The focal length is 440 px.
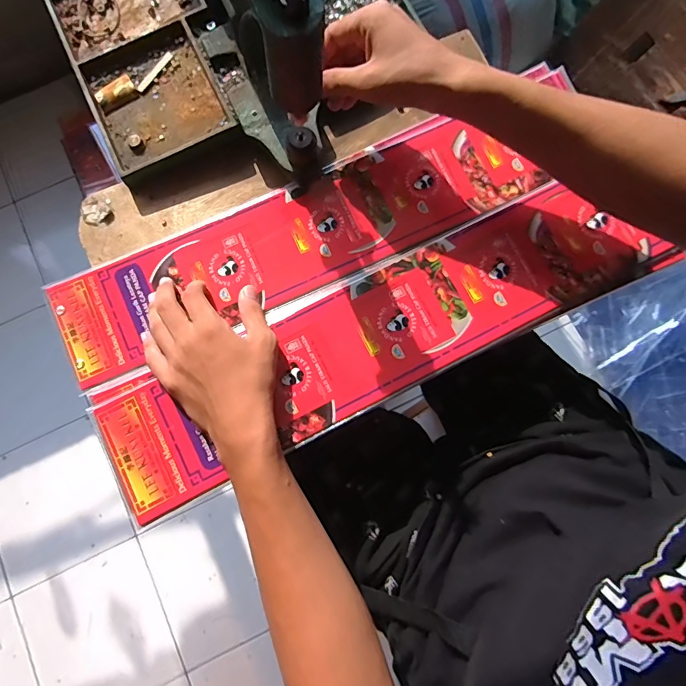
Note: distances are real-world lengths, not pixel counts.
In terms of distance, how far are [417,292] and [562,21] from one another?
1247 millimetres

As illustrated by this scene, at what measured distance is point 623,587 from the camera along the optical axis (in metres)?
0.299

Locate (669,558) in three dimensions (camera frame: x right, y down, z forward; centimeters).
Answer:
(18.8, 12.3, 29.3)

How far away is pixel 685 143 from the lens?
32.5cm

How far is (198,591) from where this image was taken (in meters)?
1.100

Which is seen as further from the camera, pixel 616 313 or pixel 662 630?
pixel 616 313

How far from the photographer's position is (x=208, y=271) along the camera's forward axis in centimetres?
42.5

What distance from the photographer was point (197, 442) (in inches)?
15.44

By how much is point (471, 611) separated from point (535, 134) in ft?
1.363

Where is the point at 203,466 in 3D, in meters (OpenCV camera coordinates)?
(-0.126, 0.107, 0.391)

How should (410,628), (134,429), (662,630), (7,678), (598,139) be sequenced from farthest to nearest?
(7,678), (410,628), (134,429), (598,139), (662,630)

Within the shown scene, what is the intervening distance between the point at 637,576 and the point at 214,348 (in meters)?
0.317

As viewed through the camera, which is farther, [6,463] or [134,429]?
[6,463]

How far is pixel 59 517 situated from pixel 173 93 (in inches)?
43.68

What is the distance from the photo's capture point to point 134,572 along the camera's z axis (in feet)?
3.561

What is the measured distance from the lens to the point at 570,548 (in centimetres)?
39.7

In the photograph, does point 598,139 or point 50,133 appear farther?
point 50,133

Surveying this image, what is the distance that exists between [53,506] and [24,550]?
0.125 meters

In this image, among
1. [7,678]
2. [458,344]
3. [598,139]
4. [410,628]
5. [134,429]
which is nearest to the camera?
[598,139]

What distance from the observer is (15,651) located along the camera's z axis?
1069mm

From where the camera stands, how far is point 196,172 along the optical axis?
44.8 cm

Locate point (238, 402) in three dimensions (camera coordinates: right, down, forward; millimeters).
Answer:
(-87, 47, 355)

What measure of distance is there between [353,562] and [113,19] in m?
0.664
